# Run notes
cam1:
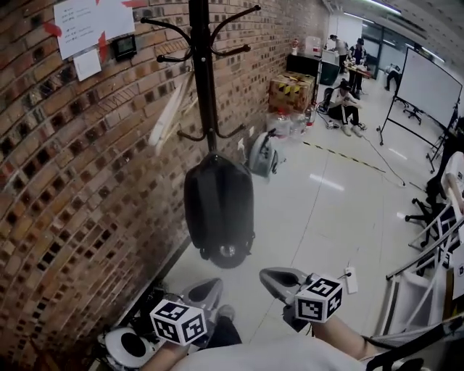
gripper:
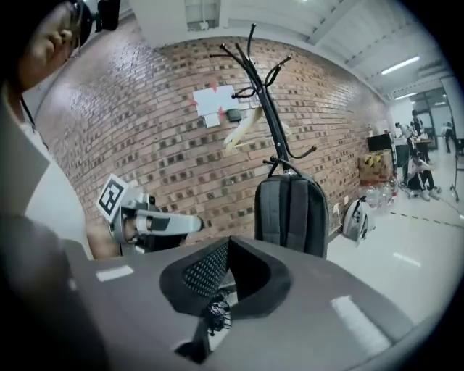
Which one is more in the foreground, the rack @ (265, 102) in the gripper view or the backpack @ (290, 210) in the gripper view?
the backpack

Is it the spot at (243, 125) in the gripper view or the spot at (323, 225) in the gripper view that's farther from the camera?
the spot at (243, 125) in the gripper view

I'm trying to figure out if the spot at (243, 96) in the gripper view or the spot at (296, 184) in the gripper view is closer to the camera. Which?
the spot at (296, 184) in the gripper view

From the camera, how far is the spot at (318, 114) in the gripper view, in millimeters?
793 millimeters

